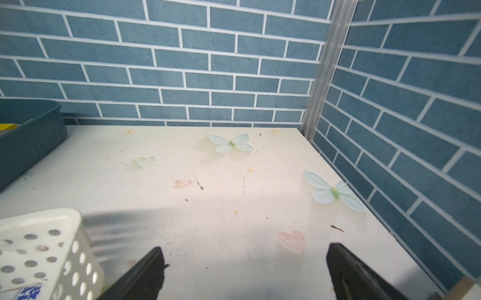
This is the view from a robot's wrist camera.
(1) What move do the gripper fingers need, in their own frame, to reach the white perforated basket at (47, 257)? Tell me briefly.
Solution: Looks like 0.175 m left, 0.055 m down and 0.032 m forward.
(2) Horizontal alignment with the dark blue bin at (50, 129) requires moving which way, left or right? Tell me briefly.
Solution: Left for the dark blue bin.
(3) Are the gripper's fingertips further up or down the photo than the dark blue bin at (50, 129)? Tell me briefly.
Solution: In the photo, the gripper's fingertips appear further down.
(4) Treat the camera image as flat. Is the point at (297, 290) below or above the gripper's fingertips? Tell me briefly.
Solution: The point at (297, 290) appears below the gripper's fingertips in the camera image.
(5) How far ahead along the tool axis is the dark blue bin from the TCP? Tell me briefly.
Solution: Close to 0.243 m.
